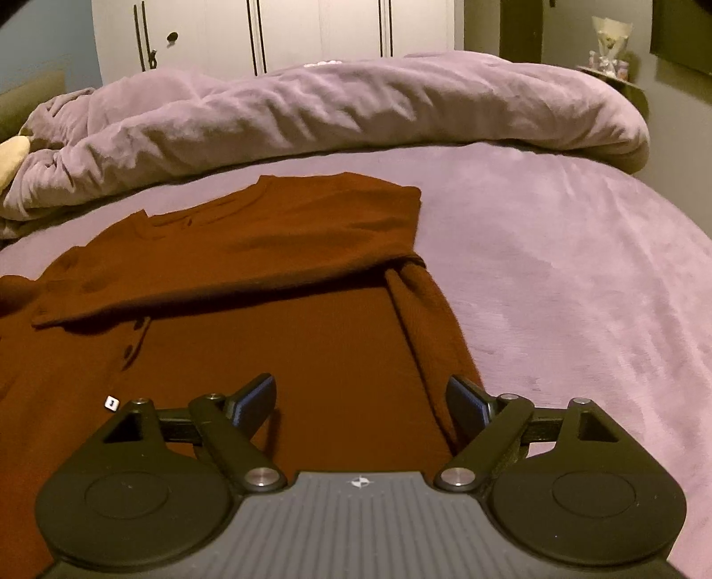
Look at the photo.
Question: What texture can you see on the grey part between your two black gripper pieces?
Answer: It has a row of parallel ridges running along it.

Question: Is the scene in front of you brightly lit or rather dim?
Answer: Rather dim

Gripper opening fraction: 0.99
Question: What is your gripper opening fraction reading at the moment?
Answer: My gripper opening fraction reads 0.99.

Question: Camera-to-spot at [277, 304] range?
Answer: 22.4cm

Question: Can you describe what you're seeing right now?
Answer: A rust-brown garment lies partly folded on a bed with pinkish-purple bedding, with white cabinet doors behind it and my black and grey gripper in the foreground.

